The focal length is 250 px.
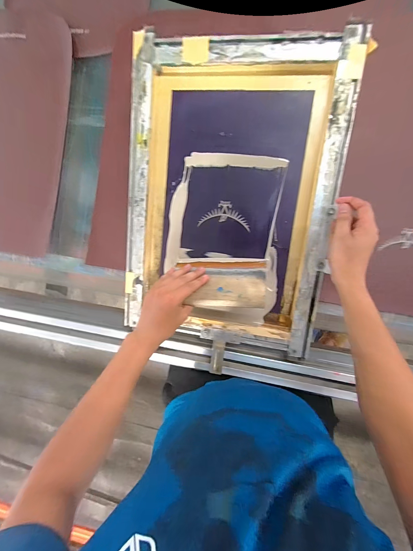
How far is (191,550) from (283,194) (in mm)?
485

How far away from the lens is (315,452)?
0.305 meters

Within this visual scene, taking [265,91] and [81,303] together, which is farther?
[81,303]

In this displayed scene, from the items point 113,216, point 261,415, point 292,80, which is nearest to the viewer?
point 261,415

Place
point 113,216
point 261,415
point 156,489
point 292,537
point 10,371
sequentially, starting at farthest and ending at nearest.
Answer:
point 10,371 > point 113,216 > point 261,415 > point 156,489 > point 292,537

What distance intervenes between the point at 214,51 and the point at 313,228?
0.349m

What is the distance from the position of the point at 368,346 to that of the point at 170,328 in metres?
0.295

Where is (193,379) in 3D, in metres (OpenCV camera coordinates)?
(-0.030, 0.230, 0.560)

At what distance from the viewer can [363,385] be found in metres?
0.344

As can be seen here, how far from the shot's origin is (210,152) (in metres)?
0.500

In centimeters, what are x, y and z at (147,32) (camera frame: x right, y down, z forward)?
(-10.5, -43.4, 45.8)

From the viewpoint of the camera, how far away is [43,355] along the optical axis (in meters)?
1.439

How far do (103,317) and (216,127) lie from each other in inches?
19.89

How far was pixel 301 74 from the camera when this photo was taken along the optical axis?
429 mm

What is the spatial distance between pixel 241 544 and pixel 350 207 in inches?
16.63

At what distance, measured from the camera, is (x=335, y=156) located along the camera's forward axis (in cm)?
42.5

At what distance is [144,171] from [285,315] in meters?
0.400

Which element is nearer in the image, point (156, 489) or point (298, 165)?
point (156, 489)

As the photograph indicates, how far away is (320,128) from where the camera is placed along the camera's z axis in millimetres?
445

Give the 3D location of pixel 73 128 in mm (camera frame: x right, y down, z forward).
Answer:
(-316, -349, 610)

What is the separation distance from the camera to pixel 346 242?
371 millimetres

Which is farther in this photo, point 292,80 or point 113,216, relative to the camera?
point 113,216

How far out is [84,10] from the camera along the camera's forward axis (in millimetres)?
598
